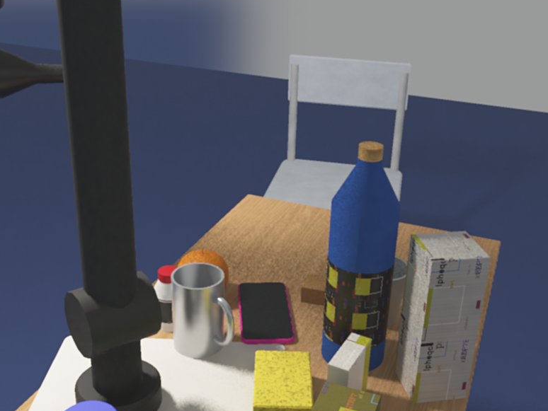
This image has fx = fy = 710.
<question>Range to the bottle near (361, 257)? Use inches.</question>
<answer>35.0 inches</answer>
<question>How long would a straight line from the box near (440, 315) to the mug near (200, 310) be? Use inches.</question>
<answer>12.4 inches</answer>
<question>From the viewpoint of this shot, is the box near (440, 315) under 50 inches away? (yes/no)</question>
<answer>yes</answer>
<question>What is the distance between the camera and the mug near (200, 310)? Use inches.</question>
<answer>37.4 inches</answer>
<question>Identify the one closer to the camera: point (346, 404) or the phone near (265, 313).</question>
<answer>point (346, 404)</answer>
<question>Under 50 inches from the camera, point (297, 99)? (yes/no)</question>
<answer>no</answer>
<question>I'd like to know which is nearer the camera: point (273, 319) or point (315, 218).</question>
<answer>point (273, 319)</answer>
